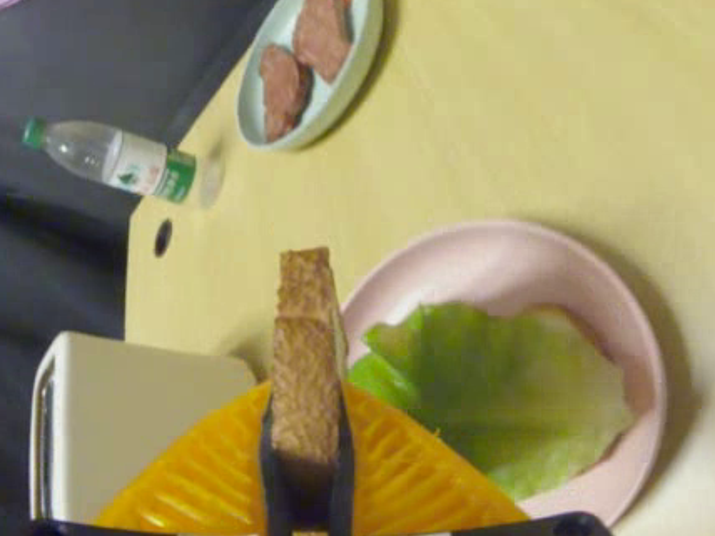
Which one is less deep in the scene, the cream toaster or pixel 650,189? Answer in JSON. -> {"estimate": "pixel 650,189"}
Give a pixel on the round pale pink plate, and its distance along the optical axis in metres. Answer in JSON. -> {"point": [550, 266], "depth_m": 0.246}
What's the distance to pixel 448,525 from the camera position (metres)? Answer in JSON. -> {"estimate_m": 0.090}
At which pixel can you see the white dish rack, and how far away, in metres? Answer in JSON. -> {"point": null, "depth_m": null}
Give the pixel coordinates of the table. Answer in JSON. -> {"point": [652, 55]}
